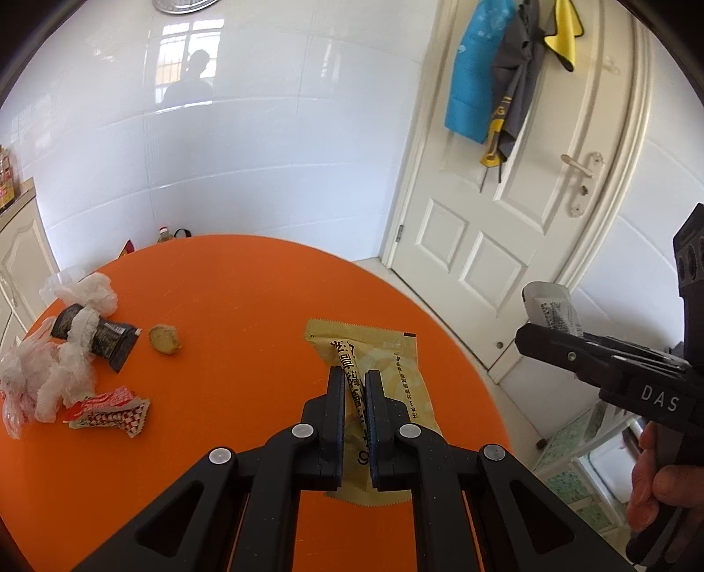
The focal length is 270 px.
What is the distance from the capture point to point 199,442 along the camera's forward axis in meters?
0.172

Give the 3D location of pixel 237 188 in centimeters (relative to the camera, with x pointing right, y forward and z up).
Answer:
(-44.3, 94.7, 44.7)

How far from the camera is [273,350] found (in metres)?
0.251

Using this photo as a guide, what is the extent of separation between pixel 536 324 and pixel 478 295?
3.411 ft

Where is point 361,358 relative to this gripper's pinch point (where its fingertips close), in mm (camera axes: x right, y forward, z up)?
(5, 18, 6)

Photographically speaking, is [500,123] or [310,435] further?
[500,123]

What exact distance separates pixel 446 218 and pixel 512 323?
54.3 cm

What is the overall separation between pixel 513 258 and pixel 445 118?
631 mm

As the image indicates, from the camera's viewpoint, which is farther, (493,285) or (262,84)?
(493,285)

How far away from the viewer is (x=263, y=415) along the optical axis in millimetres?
203

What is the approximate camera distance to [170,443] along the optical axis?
16.3 cm

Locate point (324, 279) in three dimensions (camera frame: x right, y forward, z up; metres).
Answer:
(-0.034, 0.338, 0.030)

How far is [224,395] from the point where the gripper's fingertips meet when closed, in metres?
0.137

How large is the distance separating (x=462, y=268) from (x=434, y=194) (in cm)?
36.5

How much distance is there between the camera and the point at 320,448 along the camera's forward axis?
7.6 centimetres

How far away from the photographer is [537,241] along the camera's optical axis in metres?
0.825

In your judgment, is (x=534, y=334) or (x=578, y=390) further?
(x=578, y=390)

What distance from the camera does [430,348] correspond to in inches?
11.33

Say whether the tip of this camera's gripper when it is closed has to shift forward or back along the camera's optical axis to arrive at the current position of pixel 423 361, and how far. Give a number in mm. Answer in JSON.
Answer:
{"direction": "forward", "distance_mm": 142}

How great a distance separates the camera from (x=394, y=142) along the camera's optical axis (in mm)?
1148

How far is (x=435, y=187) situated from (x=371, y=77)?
0.578 metres

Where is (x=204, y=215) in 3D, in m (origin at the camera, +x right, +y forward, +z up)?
(-0.577, 0.943, 0.346)

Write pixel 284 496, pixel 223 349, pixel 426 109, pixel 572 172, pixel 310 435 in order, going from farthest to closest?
pixel 426 109 → pixel 572 172 → pixel 223 349 → pixel 310 435 → pixel 284 496

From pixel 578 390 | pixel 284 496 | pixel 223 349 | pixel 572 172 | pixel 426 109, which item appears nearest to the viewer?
pixel 284 496

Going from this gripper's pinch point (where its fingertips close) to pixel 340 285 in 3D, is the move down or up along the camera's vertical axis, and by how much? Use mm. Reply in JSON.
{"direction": "up", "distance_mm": 58}

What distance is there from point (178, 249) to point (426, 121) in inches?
47.98

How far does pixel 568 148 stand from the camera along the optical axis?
604 millimetres
